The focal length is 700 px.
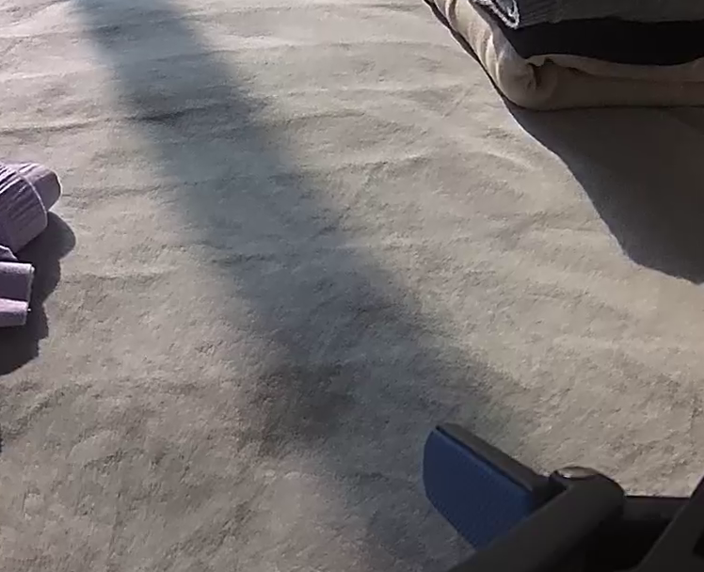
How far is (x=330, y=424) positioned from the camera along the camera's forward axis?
234 mm

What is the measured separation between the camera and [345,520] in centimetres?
20.9

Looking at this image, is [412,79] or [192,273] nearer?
[192,273]

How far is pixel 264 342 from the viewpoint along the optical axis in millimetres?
254

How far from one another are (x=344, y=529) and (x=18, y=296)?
0.489 feet

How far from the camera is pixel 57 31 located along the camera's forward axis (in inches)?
16.39

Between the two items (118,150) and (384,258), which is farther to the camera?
(118,150)

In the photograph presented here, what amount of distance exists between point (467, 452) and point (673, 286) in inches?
8.54

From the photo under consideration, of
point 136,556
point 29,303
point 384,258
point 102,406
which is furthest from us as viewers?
point 384,258

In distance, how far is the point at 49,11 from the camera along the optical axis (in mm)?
439

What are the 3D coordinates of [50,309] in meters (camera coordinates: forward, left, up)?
(0.254, 0.116, -0.010)

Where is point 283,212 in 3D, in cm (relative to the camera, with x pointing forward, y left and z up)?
(30.9, 3.0, 3.3)

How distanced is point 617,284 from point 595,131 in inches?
4.85

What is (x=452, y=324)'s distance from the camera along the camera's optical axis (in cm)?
27.0

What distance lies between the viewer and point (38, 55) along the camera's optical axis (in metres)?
0.396

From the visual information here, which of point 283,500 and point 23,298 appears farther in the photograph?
point 23,298

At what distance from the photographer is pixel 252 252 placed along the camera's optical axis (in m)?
0.287

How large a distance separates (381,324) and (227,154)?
12.6cm

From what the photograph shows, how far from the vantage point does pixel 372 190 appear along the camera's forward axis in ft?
1.064

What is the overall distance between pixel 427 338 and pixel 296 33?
0.248 meters

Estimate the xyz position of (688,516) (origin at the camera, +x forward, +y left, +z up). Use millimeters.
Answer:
(80, -45, -29)

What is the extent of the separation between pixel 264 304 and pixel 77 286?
76 millimetres

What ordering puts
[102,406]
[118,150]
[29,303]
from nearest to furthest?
1. [102,406]
2. [29,303]
3. [118,150]
